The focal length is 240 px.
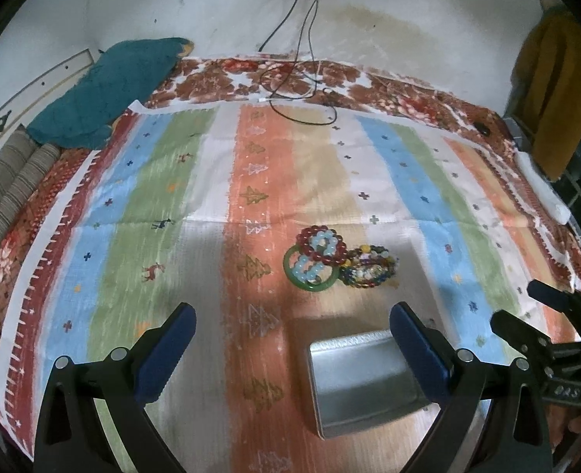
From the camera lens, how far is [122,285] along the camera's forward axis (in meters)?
0.255

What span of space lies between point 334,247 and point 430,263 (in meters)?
0.164

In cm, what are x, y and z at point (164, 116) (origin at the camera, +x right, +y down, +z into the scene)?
(-33.8, -32.1, 51.7)

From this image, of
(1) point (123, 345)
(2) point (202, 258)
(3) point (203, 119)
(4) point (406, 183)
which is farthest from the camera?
(3) point (203, 119)

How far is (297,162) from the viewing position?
0.438m

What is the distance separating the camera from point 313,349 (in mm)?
190

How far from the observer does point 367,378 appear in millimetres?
225

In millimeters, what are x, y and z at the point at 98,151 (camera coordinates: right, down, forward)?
(-460, -205, 408)

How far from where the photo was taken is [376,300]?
29.2cm

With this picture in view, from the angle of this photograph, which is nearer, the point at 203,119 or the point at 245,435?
the point at 245,435

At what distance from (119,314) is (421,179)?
0.603 metres

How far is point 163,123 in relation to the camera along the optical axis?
0.496 meters

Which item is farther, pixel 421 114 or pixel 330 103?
pixel 421 114

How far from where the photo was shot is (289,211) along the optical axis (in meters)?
0.364

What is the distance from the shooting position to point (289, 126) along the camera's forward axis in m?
0.514

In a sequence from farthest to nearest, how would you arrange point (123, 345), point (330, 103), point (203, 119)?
point (330, 103), point (203, 119), point (123, 345)

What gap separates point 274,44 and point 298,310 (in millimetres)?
943

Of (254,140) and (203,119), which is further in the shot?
(203,119)

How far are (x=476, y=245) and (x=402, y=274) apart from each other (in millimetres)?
220

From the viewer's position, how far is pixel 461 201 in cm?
45.0

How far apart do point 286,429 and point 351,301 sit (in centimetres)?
17.4

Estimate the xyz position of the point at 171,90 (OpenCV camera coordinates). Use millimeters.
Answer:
(-386, -472, 595)

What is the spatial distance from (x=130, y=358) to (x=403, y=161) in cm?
58.6
